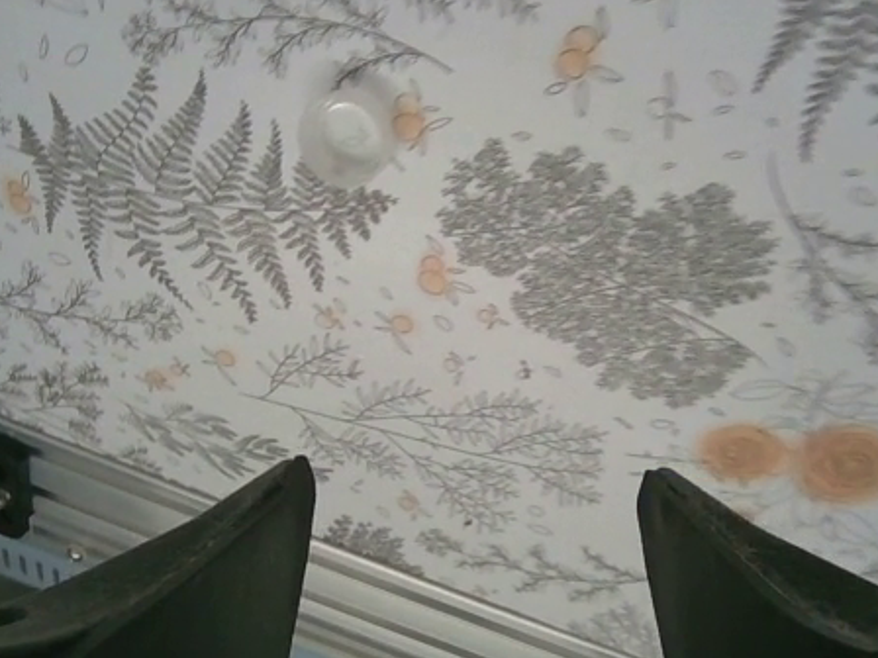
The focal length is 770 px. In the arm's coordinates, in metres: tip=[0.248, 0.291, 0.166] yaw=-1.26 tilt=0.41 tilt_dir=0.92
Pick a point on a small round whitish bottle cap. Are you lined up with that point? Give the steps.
Small round whitish bottle cap: at (347, 130)
Going straight down, the gripper lands at: (583, 223)
Offset right in the image: about -0.086 m
Offset up in the image: about 0.029 m
Image right, in the arm's axes = (cos(yaw), sin(yaw)) = (cos(-1.26), sin(-1.26)) = (0.306, -0.952)
Image up, in the arm's axes = (-sin(yaw), cos(yaw)) = (0.952, 0.306)
Move = offset right * image right + offset up * image up = -0.086 * (0.306, -0.952) + 0.029 * (0.952, 0.306) = (0.001, 0.091) m
New position = tip + move = (0.248, 0.291) + (0.001, 0.091) = (0.249, 0.382) m
Distance to move = sqrt(0.001^2 + 0.091^2) = 0.091 m
Lined up (within 0.02 m)? 0.091 >= 0.02, so no
